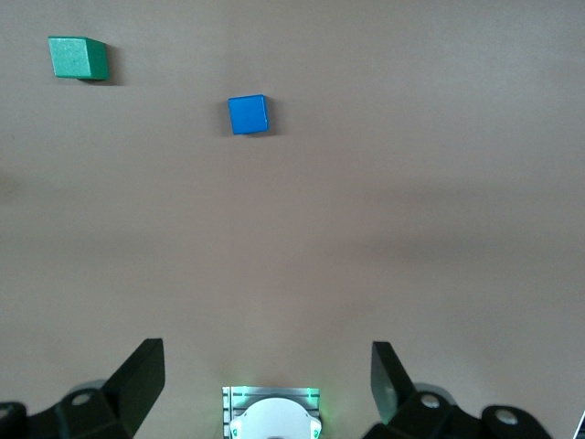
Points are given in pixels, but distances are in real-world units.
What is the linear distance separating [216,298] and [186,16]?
1.482ft

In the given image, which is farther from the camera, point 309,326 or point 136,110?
point 309,326

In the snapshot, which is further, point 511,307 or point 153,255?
point 511,307

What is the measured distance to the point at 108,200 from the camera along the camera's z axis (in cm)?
57.3

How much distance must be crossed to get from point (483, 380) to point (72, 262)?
2.690ft

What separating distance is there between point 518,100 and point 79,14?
2.154 feet

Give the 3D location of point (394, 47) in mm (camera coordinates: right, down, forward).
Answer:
(145, -254, 513)

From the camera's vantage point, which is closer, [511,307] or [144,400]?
[144,400]

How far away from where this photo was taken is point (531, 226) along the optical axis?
2.002 ft

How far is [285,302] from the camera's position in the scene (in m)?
0.644

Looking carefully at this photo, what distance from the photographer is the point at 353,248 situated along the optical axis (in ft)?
2.011

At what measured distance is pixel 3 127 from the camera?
53.2 centimetres

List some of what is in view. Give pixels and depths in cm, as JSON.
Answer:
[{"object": "blue cube", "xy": [248, 113], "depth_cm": 49.4}]

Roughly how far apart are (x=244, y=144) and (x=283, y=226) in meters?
0.149

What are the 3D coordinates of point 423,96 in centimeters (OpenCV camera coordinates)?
(19.6, -19.0, 53.6)

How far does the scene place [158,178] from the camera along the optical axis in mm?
564

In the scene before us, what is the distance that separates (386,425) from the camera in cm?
9.0

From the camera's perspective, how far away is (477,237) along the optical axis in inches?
24.15
